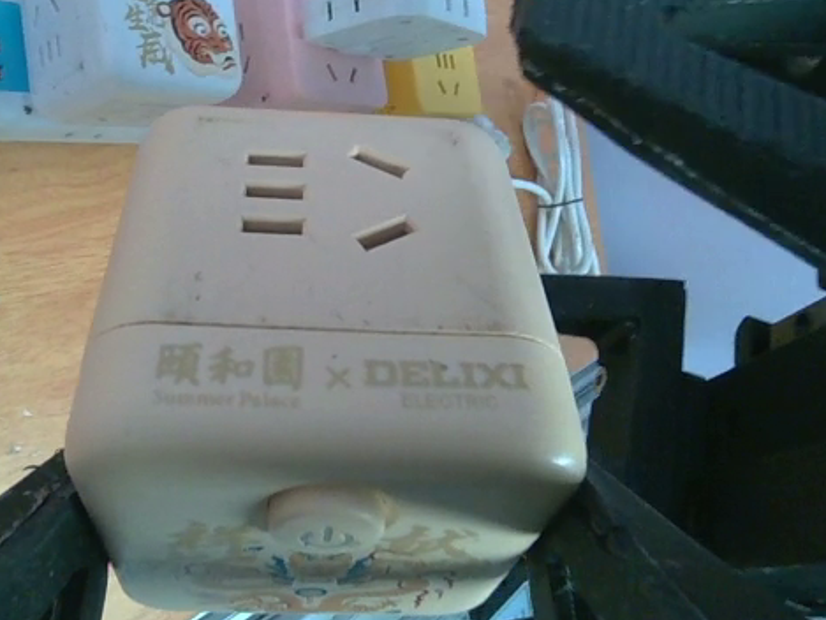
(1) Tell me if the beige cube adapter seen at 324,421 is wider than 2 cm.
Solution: yes
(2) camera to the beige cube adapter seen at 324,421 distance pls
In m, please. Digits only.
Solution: 0.068
